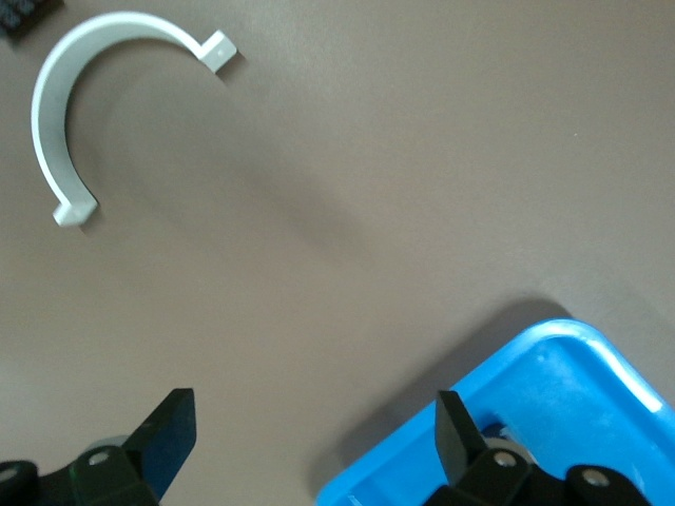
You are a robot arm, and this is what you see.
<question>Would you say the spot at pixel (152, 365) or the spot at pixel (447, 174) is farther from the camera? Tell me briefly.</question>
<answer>the spot at pixel (152, 365)</answer>
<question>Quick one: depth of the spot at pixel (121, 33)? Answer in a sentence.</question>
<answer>Its depth is about 0.310 m.</answer>
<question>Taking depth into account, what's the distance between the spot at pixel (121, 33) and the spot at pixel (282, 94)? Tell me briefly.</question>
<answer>Somewhere around 0.132 m.</answer>
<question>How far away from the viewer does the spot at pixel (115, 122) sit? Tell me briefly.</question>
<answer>Roughly 0.332 m from the viewpoint.</answer>
